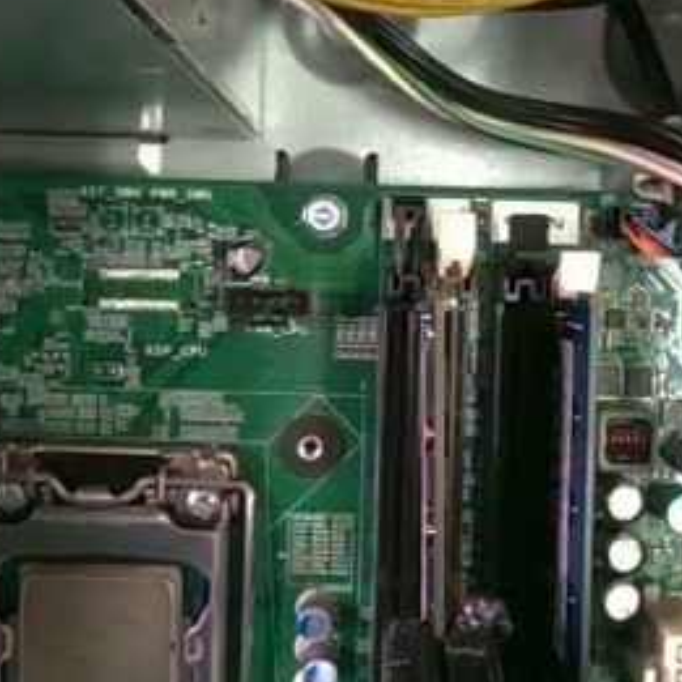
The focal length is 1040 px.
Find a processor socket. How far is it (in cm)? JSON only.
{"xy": [105, 641], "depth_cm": 18.9}
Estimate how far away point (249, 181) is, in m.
0.195
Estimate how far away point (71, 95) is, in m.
0.148
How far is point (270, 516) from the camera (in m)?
0.195
